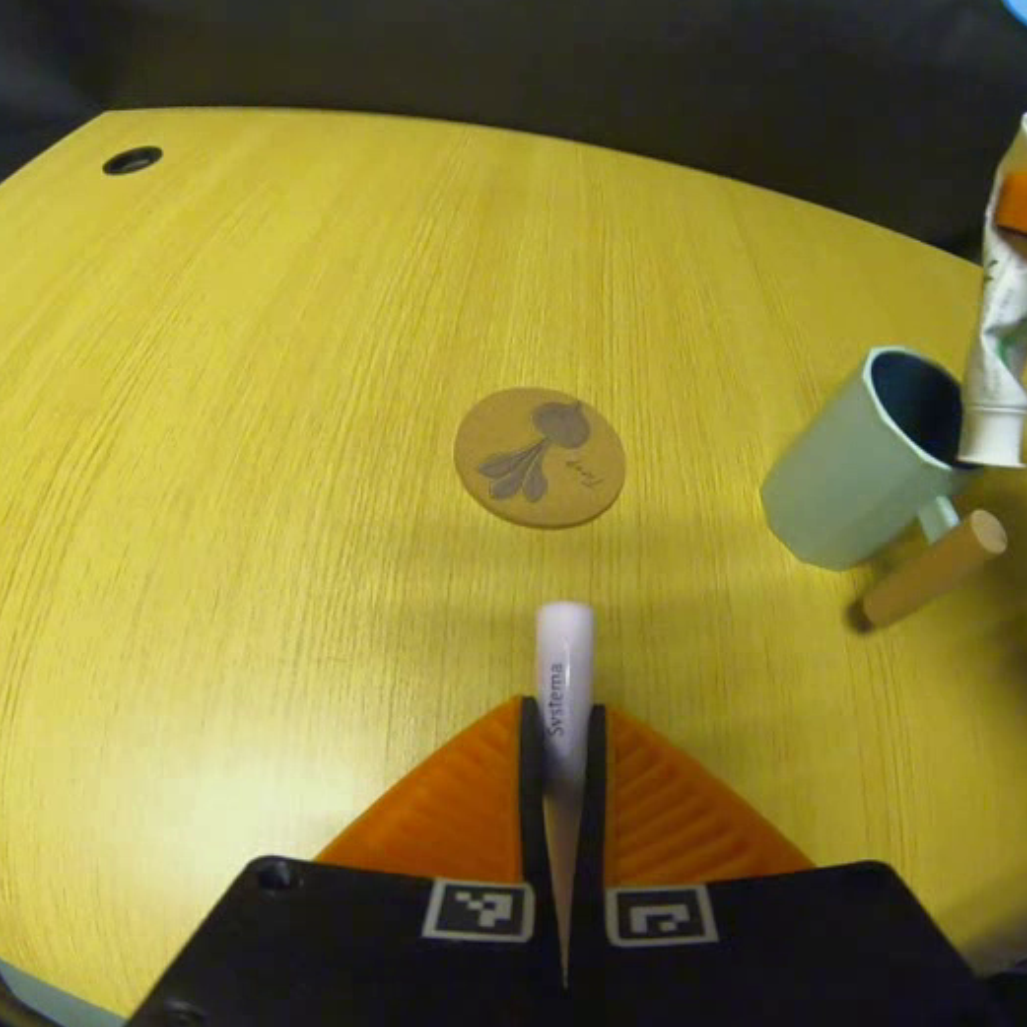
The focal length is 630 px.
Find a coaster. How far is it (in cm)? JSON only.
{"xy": [535, 450], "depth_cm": 31.2}
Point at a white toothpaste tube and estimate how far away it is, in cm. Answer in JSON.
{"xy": [1024, 263], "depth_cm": 19.0}
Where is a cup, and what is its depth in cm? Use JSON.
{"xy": [866, 474], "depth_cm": 24.9}
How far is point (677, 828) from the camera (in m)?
0.09
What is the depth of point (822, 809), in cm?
21.9
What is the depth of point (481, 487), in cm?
29.0
